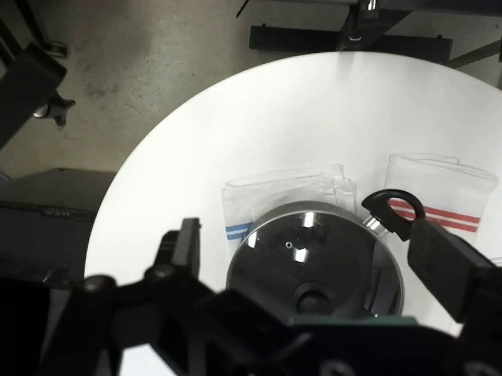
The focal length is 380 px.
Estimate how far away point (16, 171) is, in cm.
174.1
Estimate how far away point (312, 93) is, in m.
0.613
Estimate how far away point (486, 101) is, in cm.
57.3
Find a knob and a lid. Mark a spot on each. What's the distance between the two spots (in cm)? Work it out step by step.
Knob: pixel (314, 301), depth ~ 50.3 cm
Lid: pixel (324, 242), depth ~ 54.1 cm
Gap across the image ~ 7.6 cm
Depth gap = 54.1 - 50.3 = 3.8 cm
Straight-line distance = sqrt(gap across the image**2 + depth gap**2) = sqrt(7.6**2 + 3.8**2) = 8.5 cm
